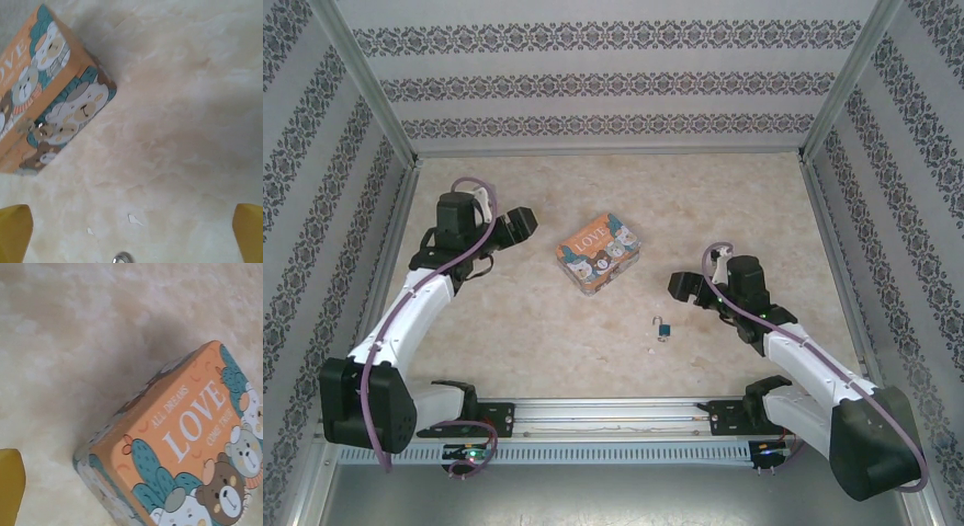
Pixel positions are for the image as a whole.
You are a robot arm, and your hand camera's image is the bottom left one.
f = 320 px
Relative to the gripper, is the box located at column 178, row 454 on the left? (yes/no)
no
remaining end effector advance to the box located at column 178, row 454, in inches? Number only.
4.9
